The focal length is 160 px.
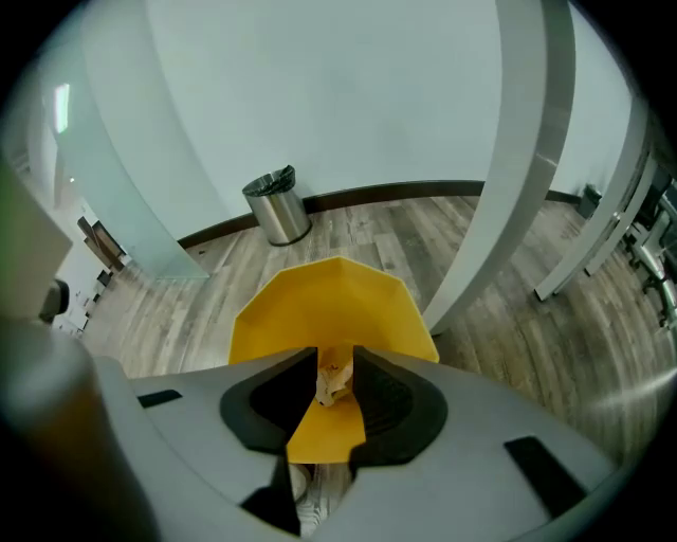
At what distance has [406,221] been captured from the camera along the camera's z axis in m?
0.702

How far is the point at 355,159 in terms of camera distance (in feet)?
2.271

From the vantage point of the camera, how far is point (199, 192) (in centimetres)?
72.8

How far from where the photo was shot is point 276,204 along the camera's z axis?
0.601 metres

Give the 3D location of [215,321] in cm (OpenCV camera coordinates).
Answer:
(-48.6, 21.8, 52.1)

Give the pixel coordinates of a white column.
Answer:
(497, 181)

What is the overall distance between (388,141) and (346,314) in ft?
2.600

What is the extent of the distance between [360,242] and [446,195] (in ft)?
2.187

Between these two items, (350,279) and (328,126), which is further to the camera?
(328,126)

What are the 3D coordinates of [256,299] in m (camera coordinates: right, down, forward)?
(-0.111, 0.045, 0.200)

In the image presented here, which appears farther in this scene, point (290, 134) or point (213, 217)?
point (213, 217)

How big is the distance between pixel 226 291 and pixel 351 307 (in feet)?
2.029

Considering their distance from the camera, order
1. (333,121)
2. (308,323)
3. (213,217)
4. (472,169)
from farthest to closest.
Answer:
(213,217) > (472,169) > (333,121) > (308,323)

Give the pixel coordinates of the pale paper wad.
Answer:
[336,382]

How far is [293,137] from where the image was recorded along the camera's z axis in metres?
0.601

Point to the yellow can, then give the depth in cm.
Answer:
[329,302], 26.4 cm

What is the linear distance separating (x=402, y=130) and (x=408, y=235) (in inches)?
19.75

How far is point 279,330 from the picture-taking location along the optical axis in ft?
0.785

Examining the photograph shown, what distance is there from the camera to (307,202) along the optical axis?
0.844 m

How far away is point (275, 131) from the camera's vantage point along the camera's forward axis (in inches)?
22.59
